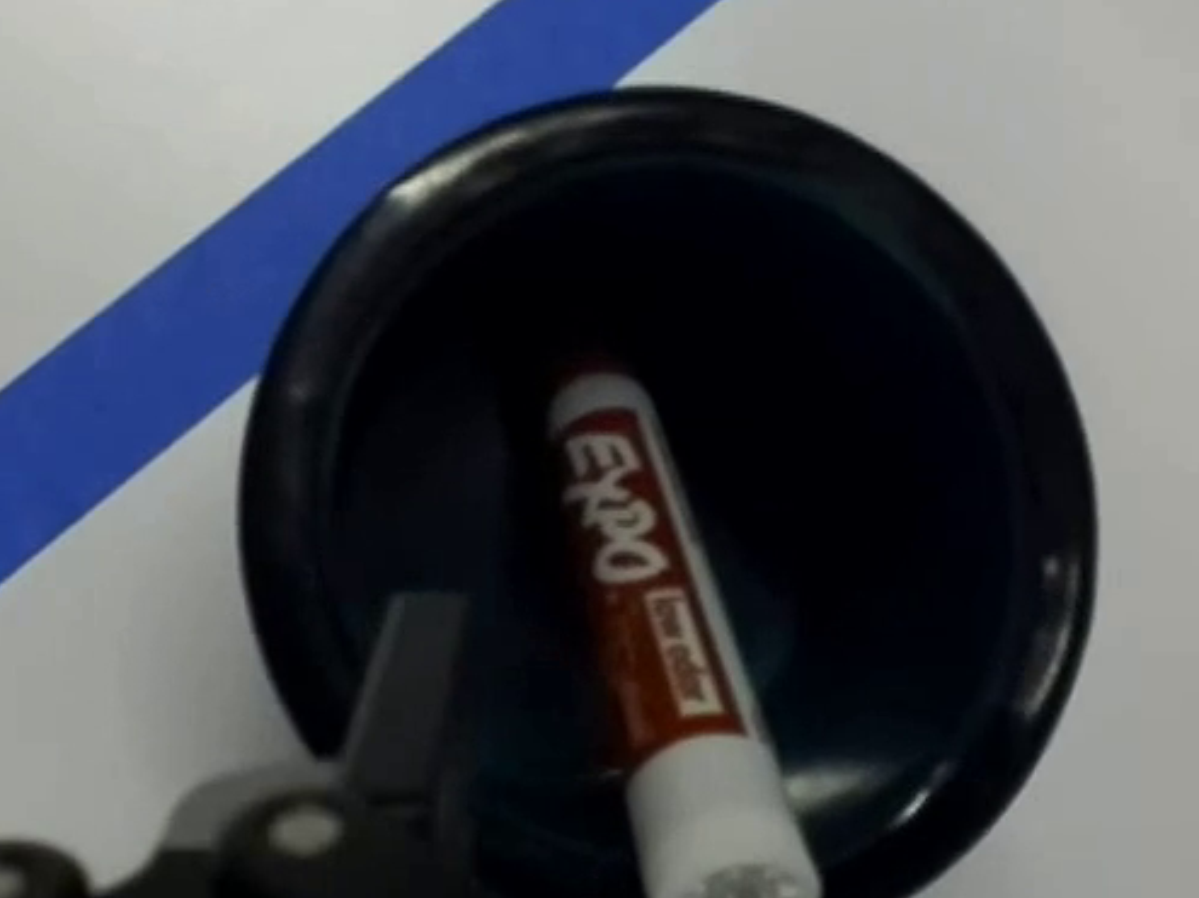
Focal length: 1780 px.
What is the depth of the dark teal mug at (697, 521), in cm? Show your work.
True size ≈ 10.4 cm
Edges: (325, 258), (1036, 762)
Size in pixels = √((1036 − 325)² + (762 − 258)²) = 872 px
Depth = focal length × true size / size in pixels = 1780 × 10.4 / 872 = 21.2 cm
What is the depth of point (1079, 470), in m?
0.218
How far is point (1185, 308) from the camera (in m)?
0.327
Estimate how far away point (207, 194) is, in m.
0.296
